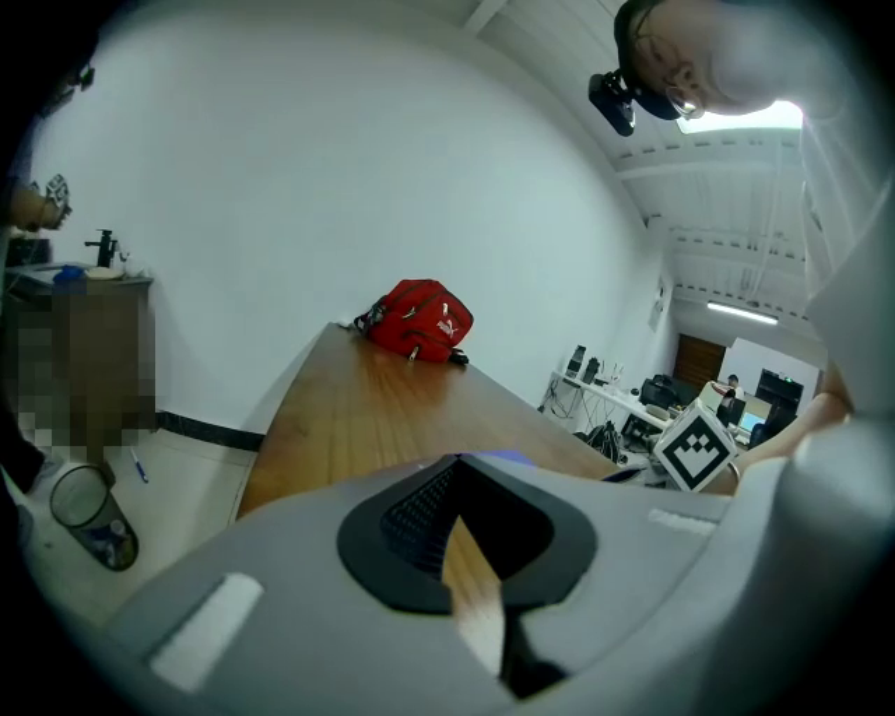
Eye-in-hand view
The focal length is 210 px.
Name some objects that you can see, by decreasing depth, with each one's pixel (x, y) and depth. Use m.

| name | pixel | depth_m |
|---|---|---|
| black speaker | [574, 367] | 1.426 |
| white desk | [625, 400] | 1.136 |
| red backpack | [420, 319] | 0.715 |

